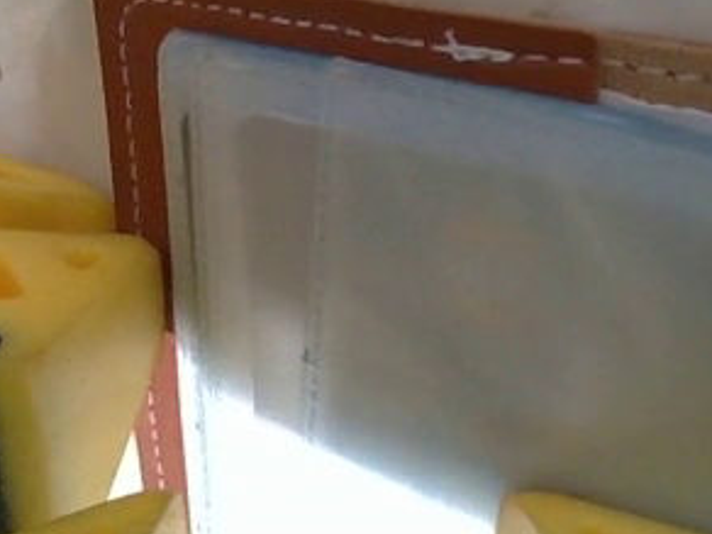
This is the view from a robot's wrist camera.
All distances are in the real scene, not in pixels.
1. How far is point (330, 227) located from point (6, 532)?
4.2 centimetres
2. How far does point (93, 405) lie from the point of view of this shot?
9.7 centimetres
3. Give an estimate of the distance between point (662, 176) and point (110, 323).
5.6 centimetres
4. How far off is point (79, 249) from point (93, 405)?
1.8 centimetres
5. Depth of point (110, 323) from the viewer?
10.0 centimetres
6. Checking: how far is point (6, 532) from my camera right now?
8.7 centimetres
7. How far does the camera sit from point (662, 176)?
8.2 centimetres
